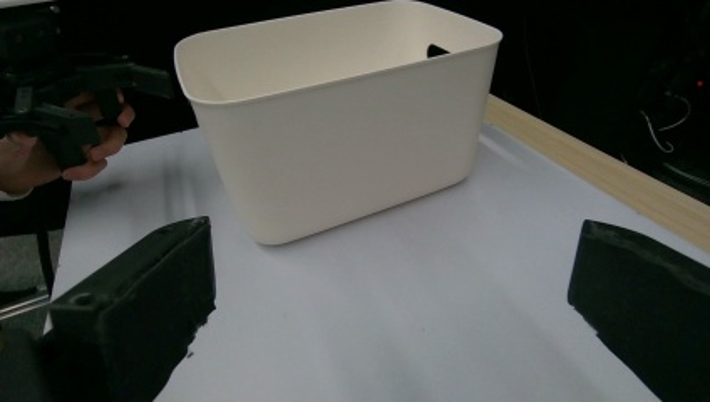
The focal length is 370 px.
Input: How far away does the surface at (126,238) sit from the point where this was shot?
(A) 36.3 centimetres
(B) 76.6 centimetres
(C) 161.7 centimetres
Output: (A) 36.3 centimetres
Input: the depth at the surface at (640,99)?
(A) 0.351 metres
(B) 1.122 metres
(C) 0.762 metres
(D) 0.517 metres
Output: (B) 1.122 metres
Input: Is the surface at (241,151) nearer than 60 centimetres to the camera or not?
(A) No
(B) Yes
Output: (B) Yes
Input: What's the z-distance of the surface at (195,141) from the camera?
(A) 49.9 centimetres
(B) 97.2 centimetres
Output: (A) 49.9 centimetres
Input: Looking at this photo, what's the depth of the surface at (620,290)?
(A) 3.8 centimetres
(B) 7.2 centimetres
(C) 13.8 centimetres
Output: (B) 7.2 centimetres
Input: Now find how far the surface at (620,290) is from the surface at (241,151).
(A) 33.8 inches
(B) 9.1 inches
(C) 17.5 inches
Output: (B) 9.1 inches
